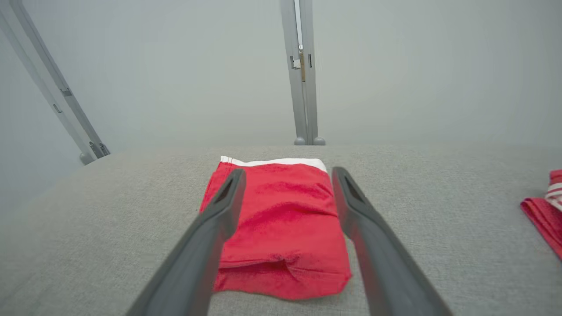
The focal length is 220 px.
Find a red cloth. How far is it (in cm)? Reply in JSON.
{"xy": [283, 259], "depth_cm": 19.3}
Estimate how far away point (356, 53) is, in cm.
57.9
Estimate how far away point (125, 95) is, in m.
0.855
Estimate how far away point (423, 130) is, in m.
0.637
